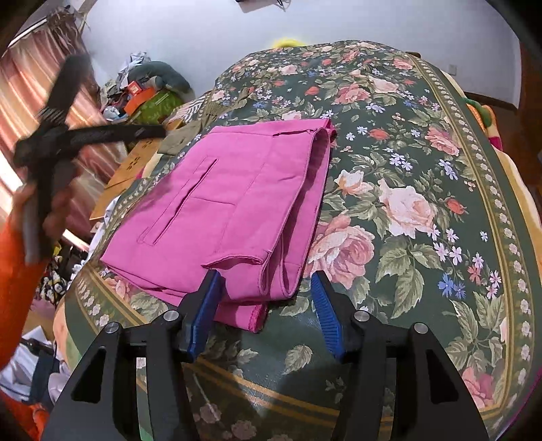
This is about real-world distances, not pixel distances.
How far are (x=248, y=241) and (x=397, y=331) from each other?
95 mm

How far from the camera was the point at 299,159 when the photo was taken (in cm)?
17.3

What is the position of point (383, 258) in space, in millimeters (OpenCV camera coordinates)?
(77, 22, 120)

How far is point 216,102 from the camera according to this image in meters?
0.59

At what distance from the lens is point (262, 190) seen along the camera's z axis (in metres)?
0.16

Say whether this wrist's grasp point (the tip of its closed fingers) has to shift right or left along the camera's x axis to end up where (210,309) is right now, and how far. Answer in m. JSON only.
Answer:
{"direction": "left", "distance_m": 0.025}

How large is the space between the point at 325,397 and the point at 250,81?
733 mm

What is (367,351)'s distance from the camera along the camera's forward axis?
5.4cm

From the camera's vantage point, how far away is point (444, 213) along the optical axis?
0.13m

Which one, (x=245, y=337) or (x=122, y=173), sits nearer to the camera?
(x=245, y=337)

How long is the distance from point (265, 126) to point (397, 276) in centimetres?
21.3

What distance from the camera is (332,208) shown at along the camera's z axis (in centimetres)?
16.1

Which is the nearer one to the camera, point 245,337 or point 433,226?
point 245,337

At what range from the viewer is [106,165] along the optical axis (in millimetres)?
1337

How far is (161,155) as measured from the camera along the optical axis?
50.6cm

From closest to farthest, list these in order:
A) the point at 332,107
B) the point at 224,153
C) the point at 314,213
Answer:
the point at 314,213 → the point at 224,153 → the point at 332,107

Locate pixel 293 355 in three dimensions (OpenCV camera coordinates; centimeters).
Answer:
(1.4, 6.4, 8.9)

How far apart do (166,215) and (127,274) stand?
6.0 cm

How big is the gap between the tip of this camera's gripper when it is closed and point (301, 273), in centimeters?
2.4

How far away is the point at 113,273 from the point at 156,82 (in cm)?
173.2

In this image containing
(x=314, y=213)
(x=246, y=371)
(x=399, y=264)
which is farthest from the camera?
(x=314, y=213)

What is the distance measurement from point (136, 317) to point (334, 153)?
23.5 centimetres

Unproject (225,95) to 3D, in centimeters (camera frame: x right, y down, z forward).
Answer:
(-13.1, -43.1, 59.6)

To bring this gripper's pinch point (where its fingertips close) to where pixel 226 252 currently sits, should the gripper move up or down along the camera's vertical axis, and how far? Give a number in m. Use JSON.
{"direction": "up", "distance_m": 0.020}

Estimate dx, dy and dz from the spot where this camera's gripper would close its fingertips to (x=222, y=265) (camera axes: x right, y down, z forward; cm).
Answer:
(-2.6, -1.3, -0.8)

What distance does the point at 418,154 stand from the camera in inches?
6.72

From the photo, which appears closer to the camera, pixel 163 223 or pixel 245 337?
pixel 245 337
